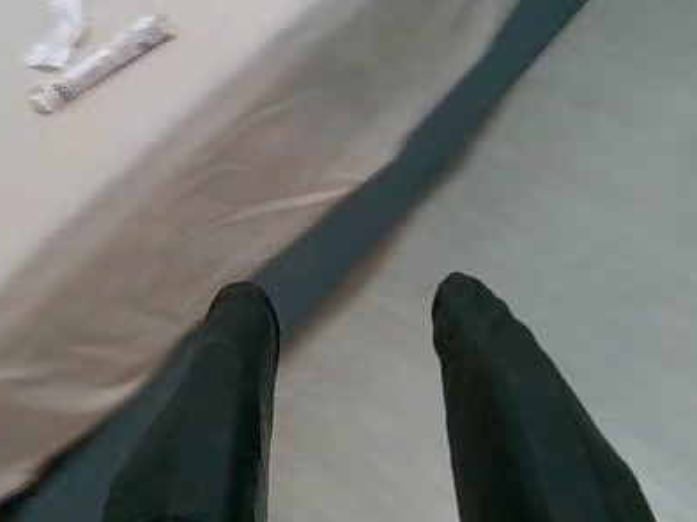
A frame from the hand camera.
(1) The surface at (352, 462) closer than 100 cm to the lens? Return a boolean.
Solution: True
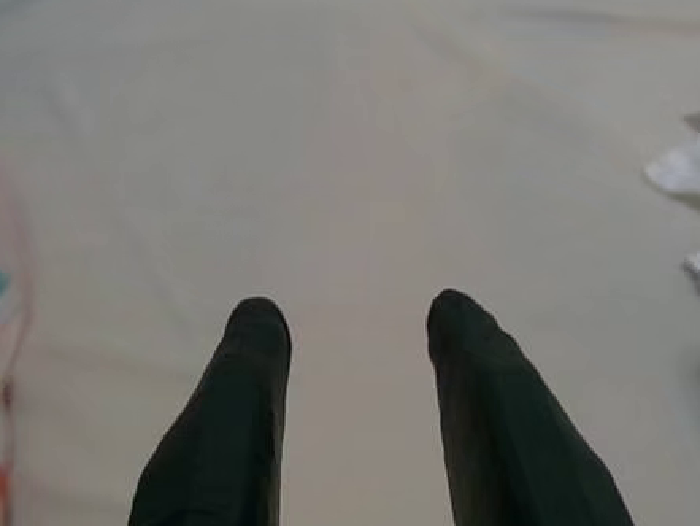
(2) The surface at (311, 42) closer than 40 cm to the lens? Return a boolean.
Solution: False
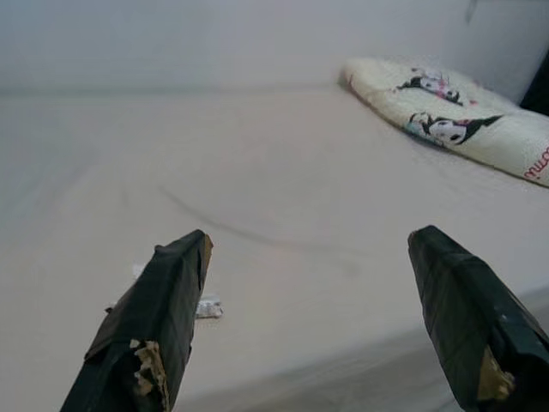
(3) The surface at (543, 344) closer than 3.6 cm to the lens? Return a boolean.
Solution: False
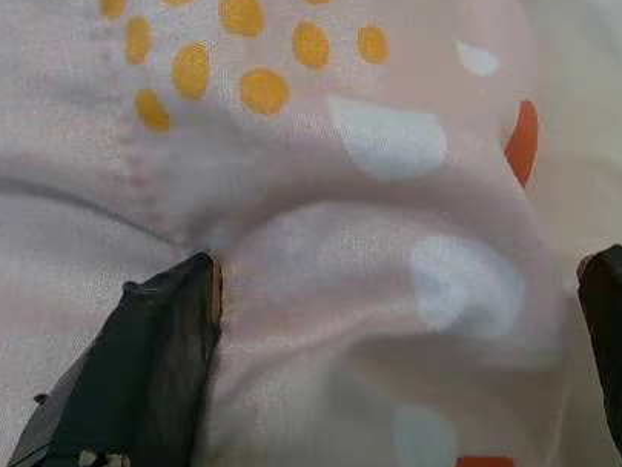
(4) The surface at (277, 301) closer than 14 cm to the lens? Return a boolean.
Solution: True
